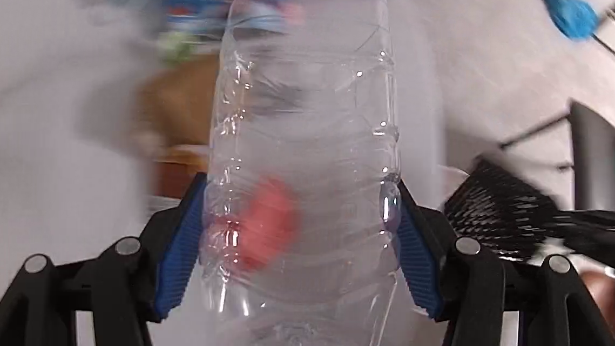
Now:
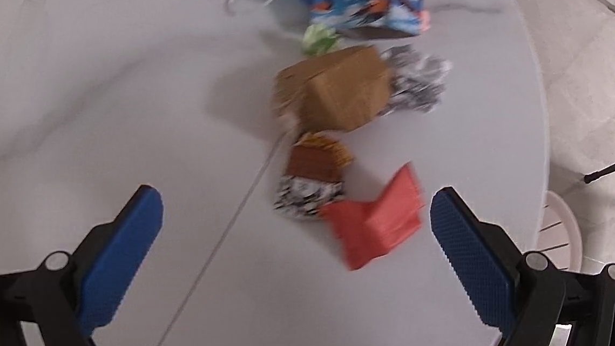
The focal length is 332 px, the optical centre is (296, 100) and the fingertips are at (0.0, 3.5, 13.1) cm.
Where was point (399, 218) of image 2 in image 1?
[273, 227]
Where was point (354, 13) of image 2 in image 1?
[213, 14]
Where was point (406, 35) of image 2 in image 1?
[270, 34]
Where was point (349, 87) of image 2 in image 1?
[203, 97]
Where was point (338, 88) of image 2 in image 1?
[188, 103]
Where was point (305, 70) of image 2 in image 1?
[161, 82]
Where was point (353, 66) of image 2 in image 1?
[207, 75]
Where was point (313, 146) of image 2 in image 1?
[172, 162]
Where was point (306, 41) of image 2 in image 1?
[161, 49]
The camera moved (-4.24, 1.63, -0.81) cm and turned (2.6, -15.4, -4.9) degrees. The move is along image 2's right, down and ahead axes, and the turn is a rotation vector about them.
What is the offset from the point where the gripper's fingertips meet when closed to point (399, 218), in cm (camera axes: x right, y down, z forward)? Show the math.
Same point in image 1: (273, 227)
Lens distortion: too large to triangulate
Depth ≈ 21.8 cm
Right of the camera ≈ 7.3 cm
Down from the camera ≈ 8.4 cm
Offset = (right, down, depth) - fingertips = (7.3, 8.4, 21.8) - (0.0, 3.5, 13.1) = (7.3, 4.9, 8.7) cm
Between the fingers? no
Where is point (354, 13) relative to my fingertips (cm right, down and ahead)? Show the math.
Same point in image 1: (213, 14)
Lens distortion: too large to triangulate
Depth ≈ 29.7 cm
Right of the camera ≈ 5.3 cm
Down from the camera ≈ -8.0 cm
Offset = (right, down, depth) - fingertips = (5.3, -8.0, 29.7) - (0.0, 3.5, 13.1) = (5.3, -11.5, 16.6) cm
Between the fingers? no
